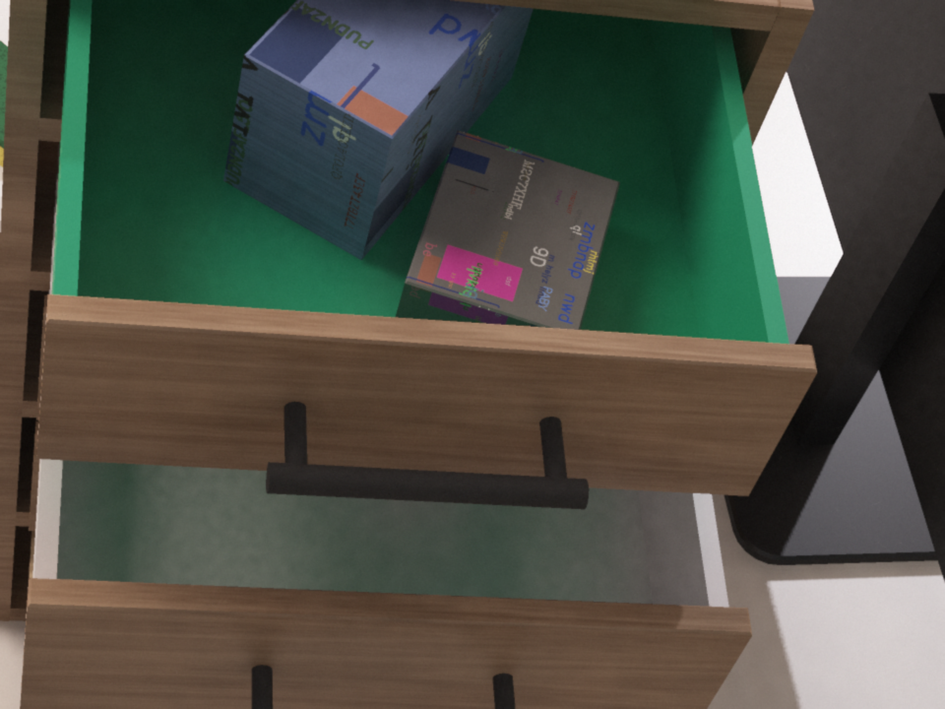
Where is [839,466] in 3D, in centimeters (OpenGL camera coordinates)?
(23.3, -7.1, -138.0)

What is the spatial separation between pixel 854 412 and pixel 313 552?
59.7 centimetres

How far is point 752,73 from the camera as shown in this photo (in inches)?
35.00

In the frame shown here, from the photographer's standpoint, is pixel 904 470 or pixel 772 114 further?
pixel 772 114

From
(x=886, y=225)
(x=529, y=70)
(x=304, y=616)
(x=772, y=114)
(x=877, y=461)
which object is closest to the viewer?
(x=304, y=616)

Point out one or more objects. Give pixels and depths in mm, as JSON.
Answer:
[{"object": "box", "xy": [509, 239], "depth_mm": 855}]

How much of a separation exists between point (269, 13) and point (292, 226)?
11.8 cm

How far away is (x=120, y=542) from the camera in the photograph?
2.913 feet

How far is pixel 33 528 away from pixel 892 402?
520 mm

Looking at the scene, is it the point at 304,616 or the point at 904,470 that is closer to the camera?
the point at 304,616

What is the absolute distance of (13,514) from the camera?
1123 millimetres

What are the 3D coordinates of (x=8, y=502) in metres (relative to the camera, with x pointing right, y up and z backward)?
(-0.238, -0.076, -1.114)

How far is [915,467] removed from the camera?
1279 millimetres

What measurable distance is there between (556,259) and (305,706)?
20.0 centimetres

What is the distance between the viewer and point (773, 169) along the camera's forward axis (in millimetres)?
1537

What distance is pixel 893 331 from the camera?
1.292m

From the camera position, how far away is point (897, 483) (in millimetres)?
1381

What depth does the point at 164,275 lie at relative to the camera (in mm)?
845
